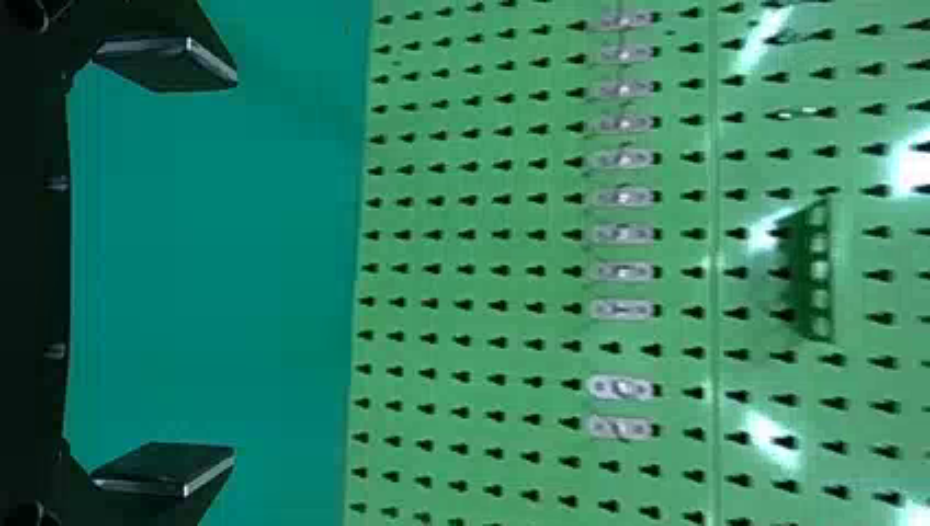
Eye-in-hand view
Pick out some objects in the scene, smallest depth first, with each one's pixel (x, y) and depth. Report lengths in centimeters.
silver metal plate: [597, 426]; 60.6 cm
silver metal plate: [602, 386]; 60.9 cm
green perforated board: [654, 261]; 60.9 cm
silver metal plate: [615, 272]; 61.9 cm
silver metal plate: [599, 310]; 62.0 cm
silver metal plate: [628, 196]; 62.4 cm
silver metal plate: [606, 233]; 62.6 cm
silver metal plate: [613, 158]; 63.4 cm
silver metal plate: [608, 123]; 64.1 cm
silver metal plate: [630, 53]; 64.2 cm
silver metal plate: [606, 90]; 64.6 cm

